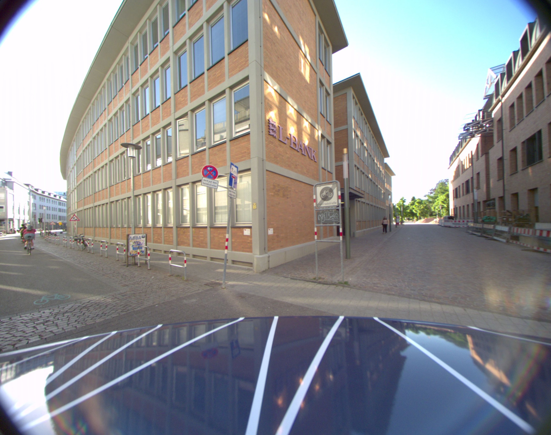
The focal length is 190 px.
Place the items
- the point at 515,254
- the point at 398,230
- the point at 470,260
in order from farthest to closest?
the point at 398,230, the point at 515,254, the point at 470,260

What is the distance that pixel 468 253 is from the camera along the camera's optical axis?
349 inches

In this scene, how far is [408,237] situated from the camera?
16446 millimetres

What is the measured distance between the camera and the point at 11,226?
172 ft

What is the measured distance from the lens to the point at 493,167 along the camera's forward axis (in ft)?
66.9

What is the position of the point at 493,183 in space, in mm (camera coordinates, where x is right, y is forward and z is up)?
(22901, 20418, 3780)

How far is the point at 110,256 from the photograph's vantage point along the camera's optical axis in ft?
35.5

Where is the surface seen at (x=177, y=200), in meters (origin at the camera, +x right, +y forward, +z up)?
(-4.72, 9.25, 0.91)

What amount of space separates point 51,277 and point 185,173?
576 centimetres

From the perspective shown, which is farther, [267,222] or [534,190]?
[534,190]

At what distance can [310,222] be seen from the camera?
32.0ft

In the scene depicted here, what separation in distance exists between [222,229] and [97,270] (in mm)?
5034

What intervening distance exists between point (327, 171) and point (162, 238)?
34.5ft

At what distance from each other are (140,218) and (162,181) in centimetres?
322

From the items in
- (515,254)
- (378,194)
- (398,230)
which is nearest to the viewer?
(515,254)

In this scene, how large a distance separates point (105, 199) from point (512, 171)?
34674mm

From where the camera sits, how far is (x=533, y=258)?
7.68 meters

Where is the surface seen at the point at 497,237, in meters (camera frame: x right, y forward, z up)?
(14.02, 12.30, -1.11)

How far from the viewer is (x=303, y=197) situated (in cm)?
910

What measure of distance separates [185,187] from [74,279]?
4.94 m

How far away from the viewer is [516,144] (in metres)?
15.7

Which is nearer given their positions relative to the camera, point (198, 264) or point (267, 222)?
point (267, 222)

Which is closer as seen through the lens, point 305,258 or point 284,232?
point 284,232
